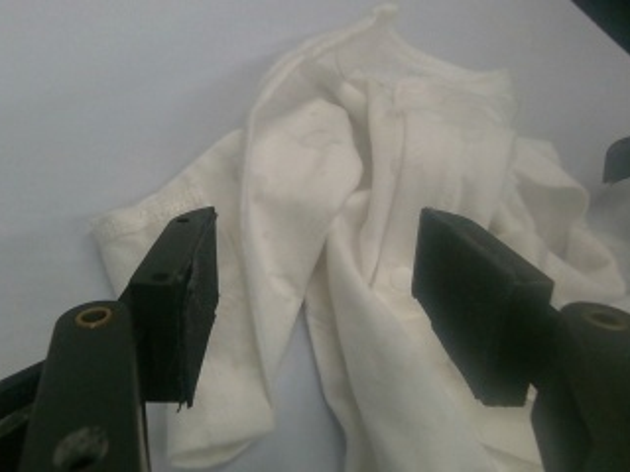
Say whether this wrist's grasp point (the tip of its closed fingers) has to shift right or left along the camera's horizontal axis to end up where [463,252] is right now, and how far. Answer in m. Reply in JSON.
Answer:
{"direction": "right", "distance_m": 0.030}

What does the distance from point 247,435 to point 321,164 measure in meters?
0.107

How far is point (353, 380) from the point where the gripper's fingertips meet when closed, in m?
0.067

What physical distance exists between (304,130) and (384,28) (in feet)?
0.372

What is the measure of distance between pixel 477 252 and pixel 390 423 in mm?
86

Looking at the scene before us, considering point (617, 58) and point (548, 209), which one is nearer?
point (548, 209)

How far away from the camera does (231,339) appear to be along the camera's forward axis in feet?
0.495

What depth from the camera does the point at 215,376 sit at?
0.470 feet

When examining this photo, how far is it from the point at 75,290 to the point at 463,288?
0.120 meters

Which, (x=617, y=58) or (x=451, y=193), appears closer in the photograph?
(x=451, y=193)

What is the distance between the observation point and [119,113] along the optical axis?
6.74 inches

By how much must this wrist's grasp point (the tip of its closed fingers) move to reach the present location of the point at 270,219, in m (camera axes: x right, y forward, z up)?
(-0.017, 0.056, 0.009)

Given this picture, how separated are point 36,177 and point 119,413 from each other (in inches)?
5.22

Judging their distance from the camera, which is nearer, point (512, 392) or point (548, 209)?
point (512, 392)

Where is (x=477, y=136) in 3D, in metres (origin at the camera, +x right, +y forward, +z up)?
(0.071, 0.196, 0.044)

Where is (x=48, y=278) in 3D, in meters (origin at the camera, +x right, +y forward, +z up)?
(-0.089, 0.134, -0.014)

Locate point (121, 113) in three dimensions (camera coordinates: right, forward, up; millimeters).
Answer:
(-81, 172, 52)

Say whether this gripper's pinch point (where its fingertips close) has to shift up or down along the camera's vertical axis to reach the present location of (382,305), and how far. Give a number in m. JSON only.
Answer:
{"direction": "down", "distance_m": 0.023}

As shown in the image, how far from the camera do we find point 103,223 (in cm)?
14.9

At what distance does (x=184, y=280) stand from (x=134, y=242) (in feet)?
0.283

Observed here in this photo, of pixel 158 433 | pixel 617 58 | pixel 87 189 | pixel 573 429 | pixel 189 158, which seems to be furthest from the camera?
pixel 617 58

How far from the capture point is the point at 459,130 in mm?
195

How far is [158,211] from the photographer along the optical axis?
15.8 centimetres

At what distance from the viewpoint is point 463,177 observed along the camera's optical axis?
7.35 inches

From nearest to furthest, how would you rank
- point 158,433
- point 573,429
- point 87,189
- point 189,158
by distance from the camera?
point 573,429, point 158,433, point 87,189, point 189,158

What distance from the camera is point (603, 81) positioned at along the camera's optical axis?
0.365 m

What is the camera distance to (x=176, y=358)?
72 mm
